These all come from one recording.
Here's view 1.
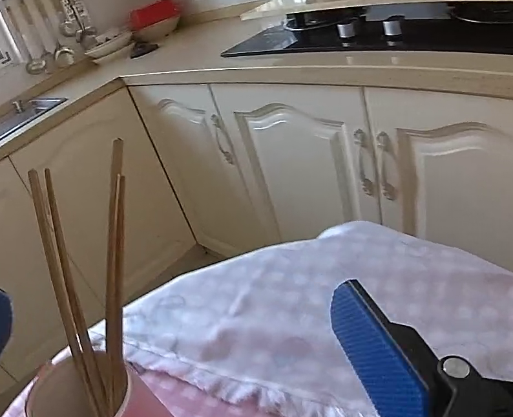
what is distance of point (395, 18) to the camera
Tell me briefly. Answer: About 0.631 metres from the camera.
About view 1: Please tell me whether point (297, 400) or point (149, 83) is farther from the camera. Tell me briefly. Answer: Point (149, 83) is further away.
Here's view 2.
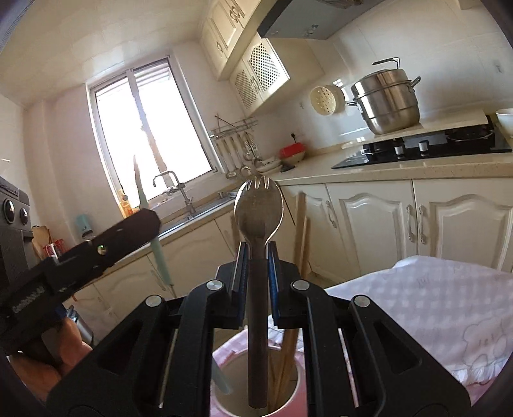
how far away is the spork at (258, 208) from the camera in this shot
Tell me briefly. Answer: The camera is 0.127 metres from the spork at (258, 208).
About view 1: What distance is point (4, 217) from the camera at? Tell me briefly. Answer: About 0.971 metres.
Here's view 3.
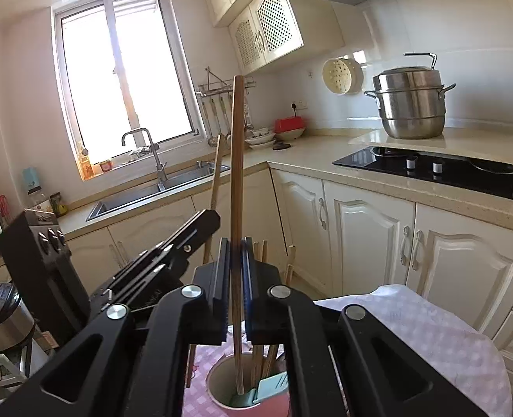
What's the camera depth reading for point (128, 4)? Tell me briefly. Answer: About 1.145 metres from the camera.
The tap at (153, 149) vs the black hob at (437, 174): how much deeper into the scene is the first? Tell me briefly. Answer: Depth difference is 0.783 metres.
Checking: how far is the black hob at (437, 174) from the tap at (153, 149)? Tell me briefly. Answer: About 1.423 metres, straight-line.
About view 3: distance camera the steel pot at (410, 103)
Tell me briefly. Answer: The camera is 0.633 metres from the steel pot at (410, 103).
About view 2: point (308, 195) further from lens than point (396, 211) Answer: yep
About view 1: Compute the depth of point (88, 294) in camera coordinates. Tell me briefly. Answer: It's 1.246 metres away.
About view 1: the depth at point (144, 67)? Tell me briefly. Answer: Maybe 1.122 metres.
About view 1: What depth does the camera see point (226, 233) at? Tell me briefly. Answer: It's 1.324 metres away.
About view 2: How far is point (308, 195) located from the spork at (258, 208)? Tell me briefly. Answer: Approximately 0.887 metres.
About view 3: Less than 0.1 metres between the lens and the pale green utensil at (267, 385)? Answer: nope
